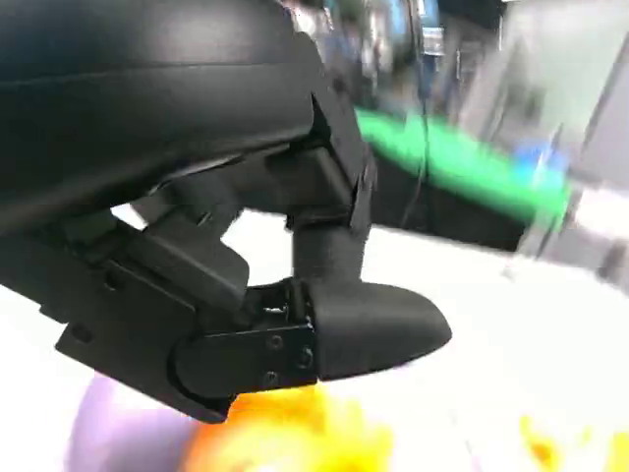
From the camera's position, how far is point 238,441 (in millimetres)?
133

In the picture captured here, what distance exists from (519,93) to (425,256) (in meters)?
0.974

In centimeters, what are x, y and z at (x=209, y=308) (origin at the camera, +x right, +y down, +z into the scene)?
(-2.4, 1.5, 8.3)

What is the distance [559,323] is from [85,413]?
0.446m

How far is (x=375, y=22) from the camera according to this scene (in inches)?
39.58

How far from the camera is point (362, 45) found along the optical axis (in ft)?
3.398

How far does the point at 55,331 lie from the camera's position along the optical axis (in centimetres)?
21.5

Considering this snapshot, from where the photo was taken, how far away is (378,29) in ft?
3.321

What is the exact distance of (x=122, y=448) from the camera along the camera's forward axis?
0.157 metres

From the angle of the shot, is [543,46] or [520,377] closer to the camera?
[520,377]

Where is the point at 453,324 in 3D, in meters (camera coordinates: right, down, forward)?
(0.121, 0.079, 0.351)

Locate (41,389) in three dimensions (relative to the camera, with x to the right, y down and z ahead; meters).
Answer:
(-0.131, 0.072, 0.180)

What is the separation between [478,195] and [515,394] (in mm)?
518

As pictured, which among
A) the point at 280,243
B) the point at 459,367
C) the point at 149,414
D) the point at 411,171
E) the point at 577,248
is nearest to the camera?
the point at 149,414

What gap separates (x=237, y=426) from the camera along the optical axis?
138mm

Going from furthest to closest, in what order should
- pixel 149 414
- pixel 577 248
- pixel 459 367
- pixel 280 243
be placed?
pixel 577 248 → pixel 280 243 → pixel 459 367 → pixel 149 414

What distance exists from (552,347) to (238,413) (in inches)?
13.28

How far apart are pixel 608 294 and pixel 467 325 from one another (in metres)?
0.376

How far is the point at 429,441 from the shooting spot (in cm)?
20.9

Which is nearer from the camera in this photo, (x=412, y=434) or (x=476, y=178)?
(x=412, y=434)

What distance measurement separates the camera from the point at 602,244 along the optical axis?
1001 millimetres

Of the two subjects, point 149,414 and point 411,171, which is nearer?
point 149,414

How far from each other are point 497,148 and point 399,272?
3.337 ft
